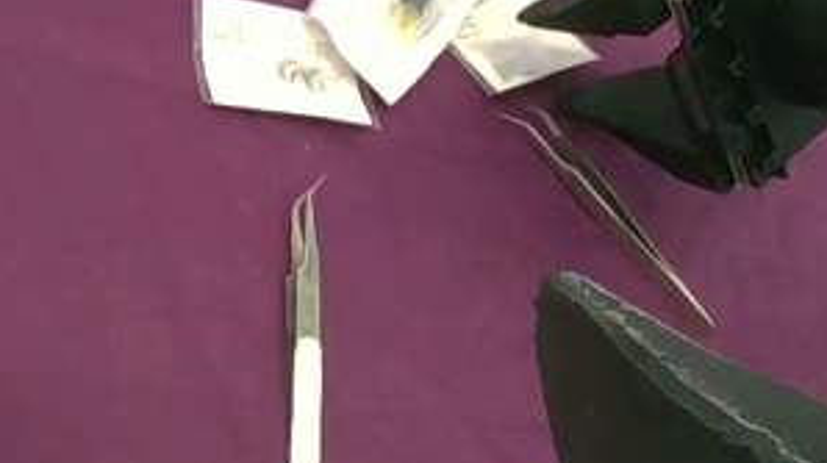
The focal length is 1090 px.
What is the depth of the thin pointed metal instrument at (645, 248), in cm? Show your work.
True size ~ 10.6 cm
Opposite edges: (528, 118), (712, 322)
Size in the image = sqrt((712 - 528)**2 + (322 - 118)**2) = 275 px
Distance from the camera = focal length * true size / size in the image = 1090 * 10.6 / 275 = 42.0 cm
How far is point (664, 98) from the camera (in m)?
0.418
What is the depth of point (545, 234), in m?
0.411
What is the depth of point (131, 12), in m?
0.384
